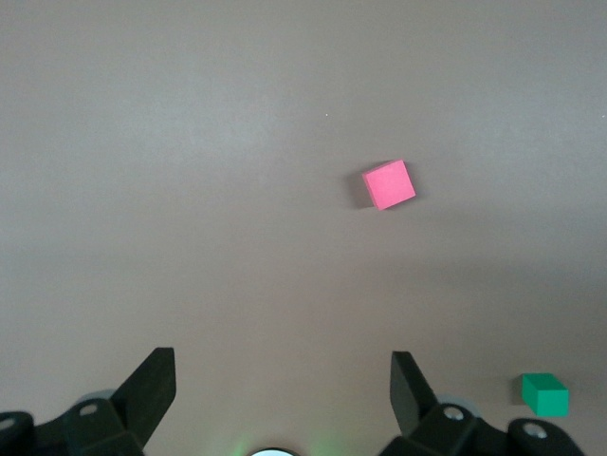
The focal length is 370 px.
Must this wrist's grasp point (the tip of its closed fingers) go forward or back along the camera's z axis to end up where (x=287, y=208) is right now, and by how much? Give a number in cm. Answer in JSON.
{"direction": "forward", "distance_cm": 45.8}

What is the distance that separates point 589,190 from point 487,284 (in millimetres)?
220

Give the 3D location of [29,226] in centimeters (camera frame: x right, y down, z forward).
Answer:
(-49.6, -1.0, 65.3)

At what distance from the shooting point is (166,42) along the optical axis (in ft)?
1.927

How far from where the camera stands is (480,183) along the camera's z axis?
59.8 centimetres

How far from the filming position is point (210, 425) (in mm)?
701

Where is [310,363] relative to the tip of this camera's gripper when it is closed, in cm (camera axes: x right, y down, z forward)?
(1.8, 17.6, 50.3)

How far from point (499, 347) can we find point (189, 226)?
58.3 cm

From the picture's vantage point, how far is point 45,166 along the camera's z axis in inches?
24.92

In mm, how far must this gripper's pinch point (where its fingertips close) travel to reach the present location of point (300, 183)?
472

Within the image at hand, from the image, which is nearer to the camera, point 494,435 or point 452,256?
point 494,435

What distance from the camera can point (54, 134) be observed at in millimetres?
622

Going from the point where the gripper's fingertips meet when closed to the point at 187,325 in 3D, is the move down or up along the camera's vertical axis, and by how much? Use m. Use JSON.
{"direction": "down", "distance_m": 0.108}

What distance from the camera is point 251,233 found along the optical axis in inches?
24.92

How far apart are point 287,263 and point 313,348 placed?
16.2cm

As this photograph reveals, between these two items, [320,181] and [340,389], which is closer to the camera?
[320,181]

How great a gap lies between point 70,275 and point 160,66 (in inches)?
15.92

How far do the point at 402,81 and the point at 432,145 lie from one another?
0.369 feet

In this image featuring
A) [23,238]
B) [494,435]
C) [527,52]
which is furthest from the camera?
[23,238]

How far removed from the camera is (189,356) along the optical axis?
679mm

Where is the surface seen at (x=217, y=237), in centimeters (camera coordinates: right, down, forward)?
(-15.4, 0.9, 63.7)

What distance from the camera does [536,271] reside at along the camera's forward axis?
0.617m

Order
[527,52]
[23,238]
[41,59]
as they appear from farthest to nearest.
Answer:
1. [23,238]
2. [41,59]
3. [527,52]

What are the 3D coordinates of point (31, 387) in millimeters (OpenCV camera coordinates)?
(-533, 300, 708)

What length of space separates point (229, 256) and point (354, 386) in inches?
12.92

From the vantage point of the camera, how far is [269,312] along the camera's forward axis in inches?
25.79

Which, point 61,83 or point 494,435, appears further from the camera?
point 61,83
